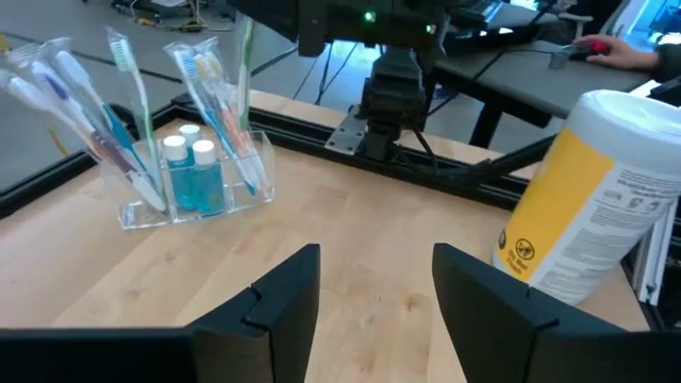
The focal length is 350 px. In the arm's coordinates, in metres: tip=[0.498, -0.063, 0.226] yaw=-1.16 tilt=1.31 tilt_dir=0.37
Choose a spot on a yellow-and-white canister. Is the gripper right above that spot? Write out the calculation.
Yellow-and-white canister: at (581, 197)
Where the gripper would land: below the picture
Error right in the picture ≈ 0.215 m
Error up in the picture ≈ 0.169 m
Picture right, in the arm's axes = (cos(yaw), sin(yaw)) = (cos(-1.16), sin(-1.16)) = (0.399, -0.917)
Picture up, in the arm's axes = (-sin(yaw), cos(yaw)) = (0.917, 0.399)
Move = error right · picture right + error up · picture up = 0.215 · (0.399, -0.917) + 0.169 · (0.917, 0.399) = (0.241, -0.130) m
Goal = tip + move = (0.498, -0.063) + (0.241, -0.130) = (0.739, -0.193) m
Distance to move = √(0.241² + (-0.130)²) = 0.274 m
Lined up (within 0.02 m)? 0.274 ≥ 0.02, so no
